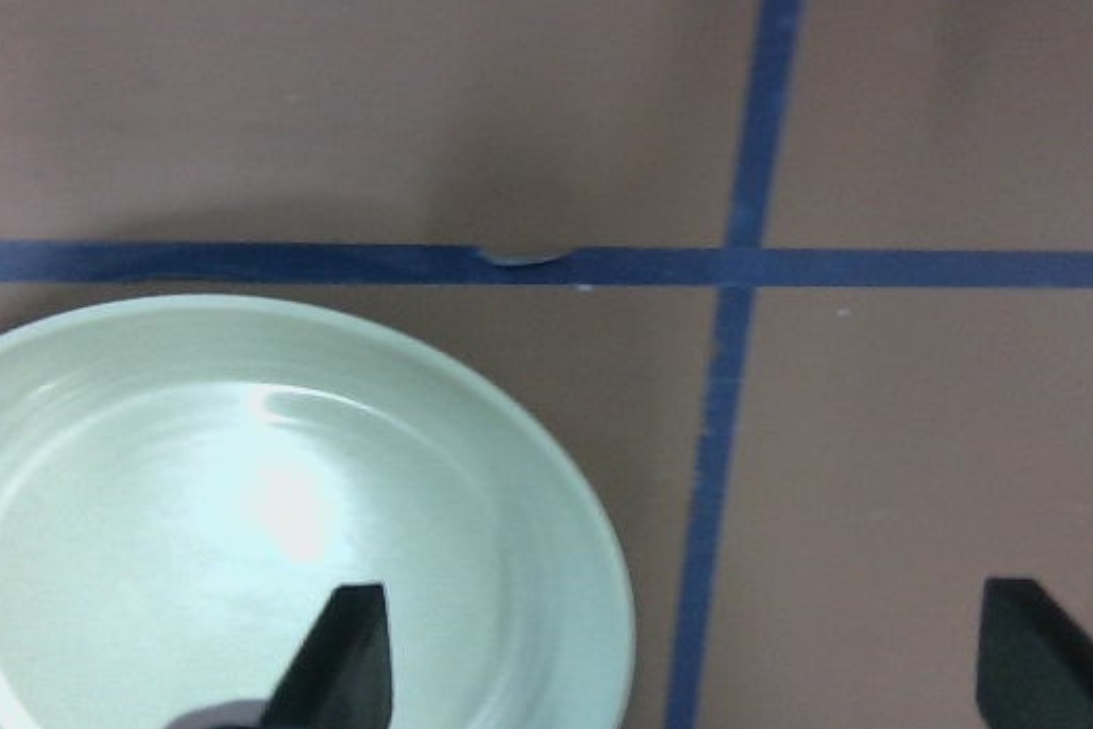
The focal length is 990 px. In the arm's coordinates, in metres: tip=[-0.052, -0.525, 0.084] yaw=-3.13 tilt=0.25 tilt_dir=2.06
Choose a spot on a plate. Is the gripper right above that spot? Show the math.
Plate: at (156, 475)
Where the gripper would land: (625, 384)
Gap right in the picture ≈ -0.107 m
Gap up in the picture ≈ -0.012 m
Picture right, in the arm's axes = (cos(yaw), sin(yaw)) = (cos(-3.13), sin(-3.13)) = (-1.000, -0.012)
Picture up, in the arm's axes = (-sin(yaw), cos(yaw)) = (0.012, -1.000)
Move = gap right × picture right + gap up × picture up = -0.107 × (-1.000, -0.012) + (-0.012) × (0.012, -1.000) = (0.107, 0.013) m
Target = tip + move = (-0.052, -0.525) + (0.107, 0.013) = (0.055, -0.512) m
Distance to move = √(0.107² + 0.013²) = 0.108 m
Lined up (within 0.02 m)? 0.108 ≥ 0.02, so no
